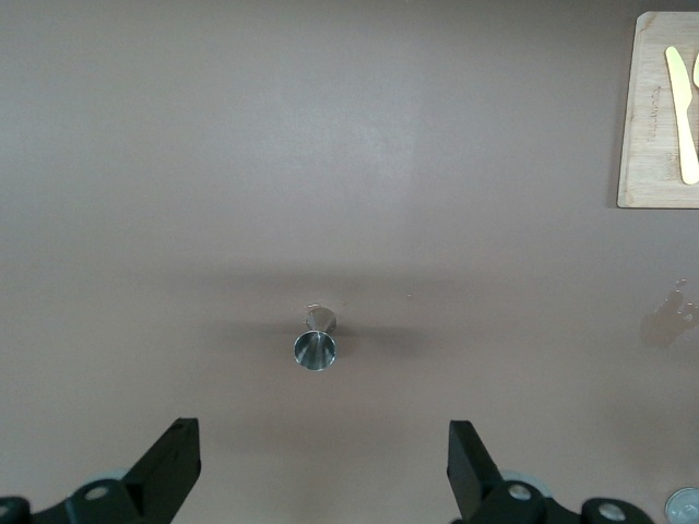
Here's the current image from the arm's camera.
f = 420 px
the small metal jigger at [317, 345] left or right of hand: Left.
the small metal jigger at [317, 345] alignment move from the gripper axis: 1.2 inches to the left; 2.2 inches down.
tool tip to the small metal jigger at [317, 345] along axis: 12.3 inches.
